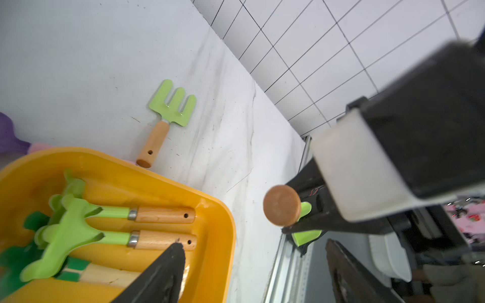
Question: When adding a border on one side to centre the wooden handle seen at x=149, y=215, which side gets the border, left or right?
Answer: left

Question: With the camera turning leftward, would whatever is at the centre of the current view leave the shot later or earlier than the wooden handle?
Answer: earlier

